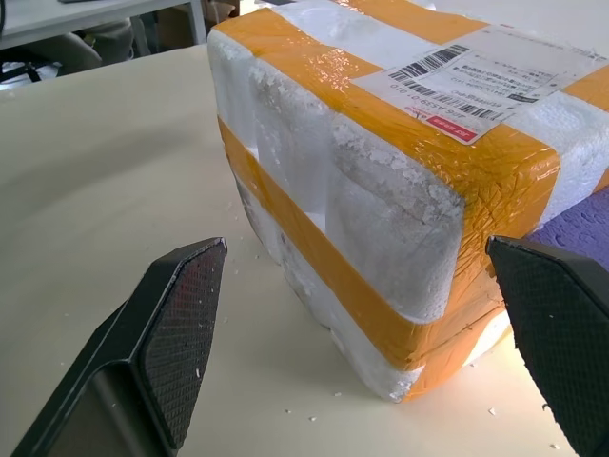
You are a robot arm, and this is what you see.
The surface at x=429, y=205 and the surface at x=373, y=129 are 34 mm apart.
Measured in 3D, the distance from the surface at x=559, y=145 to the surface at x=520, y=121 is 15 mm.
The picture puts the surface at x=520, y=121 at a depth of 127 mm.
